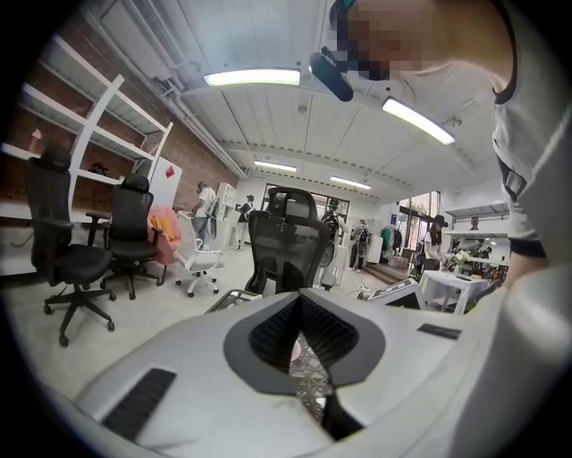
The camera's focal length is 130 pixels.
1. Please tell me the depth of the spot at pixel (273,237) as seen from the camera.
29 inches
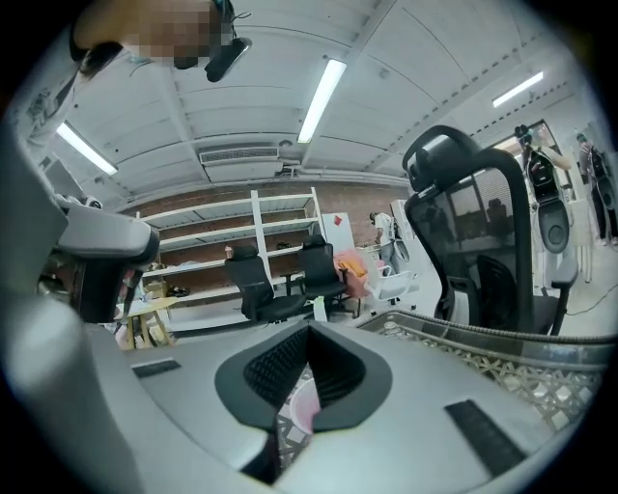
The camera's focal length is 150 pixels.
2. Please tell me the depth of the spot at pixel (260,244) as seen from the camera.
73 inches
